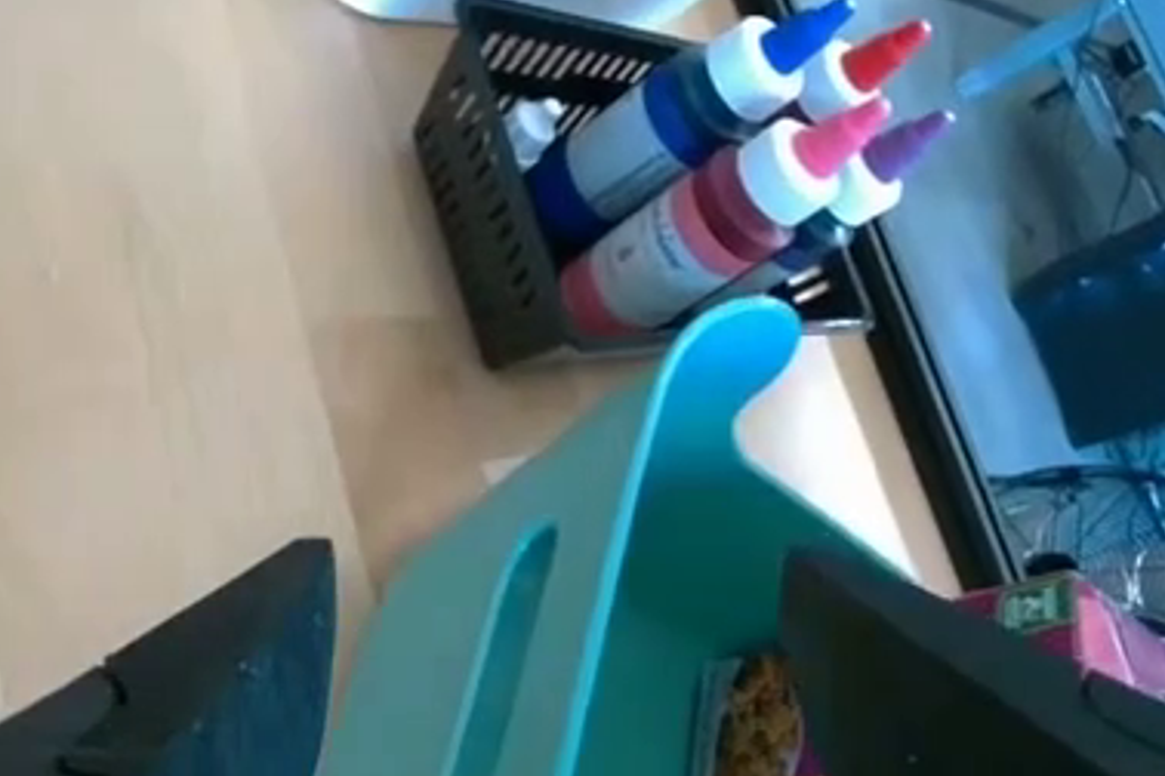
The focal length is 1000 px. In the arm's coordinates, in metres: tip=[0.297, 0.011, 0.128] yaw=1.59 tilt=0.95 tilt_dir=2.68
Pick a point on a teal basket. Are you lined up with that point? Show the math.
Teal basket: pixel (442, 774)
Going straight down, the gripper lands at: (158, 740)
Error right in the picture ≈ 0.025 m
Error up in the picture ≈ -0.012 m
Picture right, in the arm's axes = (cos(yaw), sin(yaw)) = (cos(1.59), sin(1.59)) = (-0.019, 1.000)
Picture up, in the arm's axes = (-sin(yaw), cos(yaw)) = (-1.000, -0.019)
Move = error right × picture right + error up × picture up = 0.025 × (-0.019, 1.000) + (-0.012) × (-1.000, -0.019) = (0.012, 0.025) m
Target = tip + move = (0.297, 0.011) + (0.012, 0.025) = (0.309, 0.036) m
Length of the move = √(0.012² + 0.025²) = 0.028 m
Lined up (within 0.02 m)? 0.028 ≥ 0.02, so no
